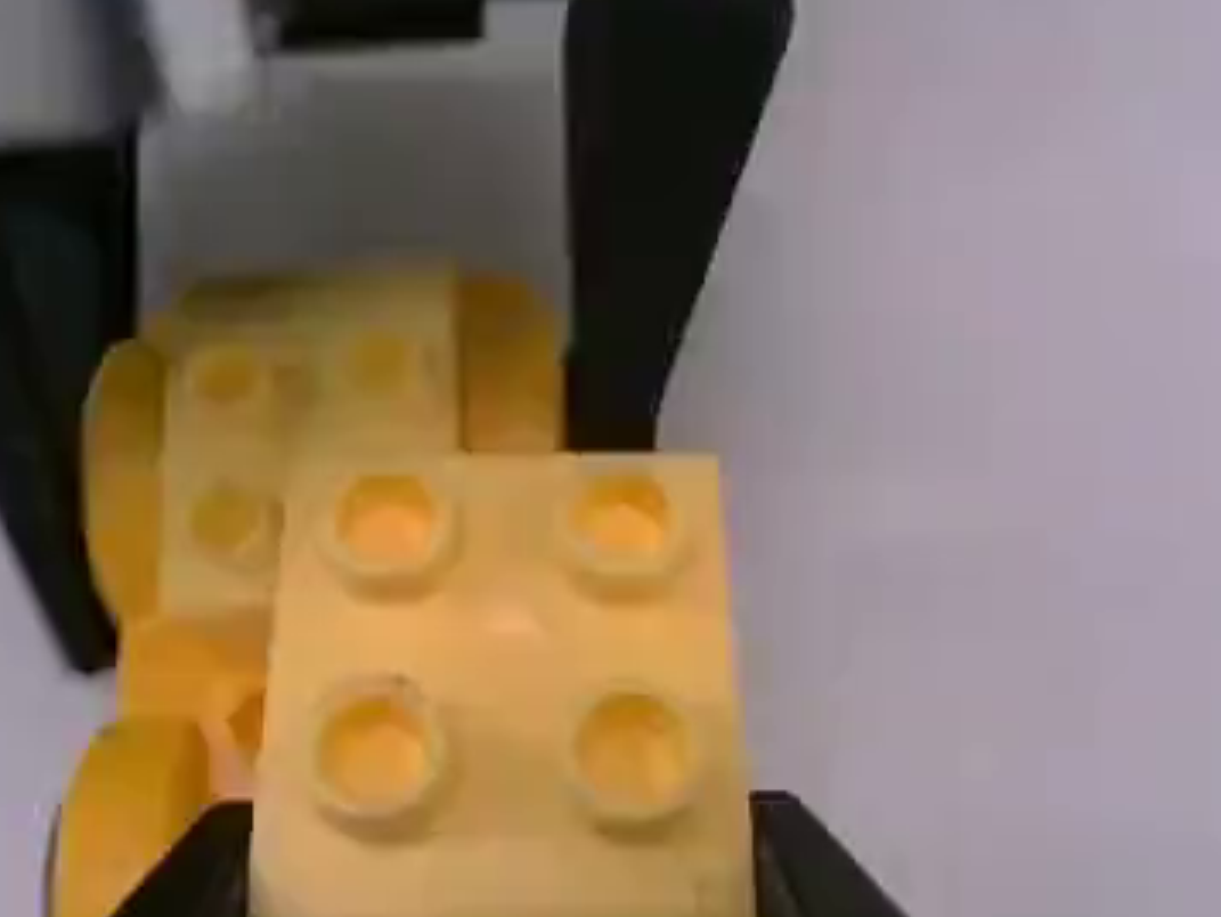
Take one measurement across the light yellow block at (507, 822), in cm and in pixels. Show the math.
Actual size ≈ 3.1 cm
Endpoints: (258, 822), (747, 822)
Apparent size = 747 - 258 = 489 px
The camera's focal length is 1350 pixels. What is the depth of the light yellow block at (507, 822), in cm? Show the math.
Depth = focal length × actual size / apparent size = 1350 × 3.1 / 489 = 8.6 cm
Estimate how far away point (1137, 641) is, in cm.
16.8
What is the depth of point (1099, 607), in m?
0.170
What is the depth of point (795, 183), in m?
0.201
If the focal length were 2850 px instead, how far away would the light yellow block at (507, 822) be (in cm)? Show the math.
Depth = focal length × actual size / apparent size = 2850 × 3.1 / 489 = 18.1 cm
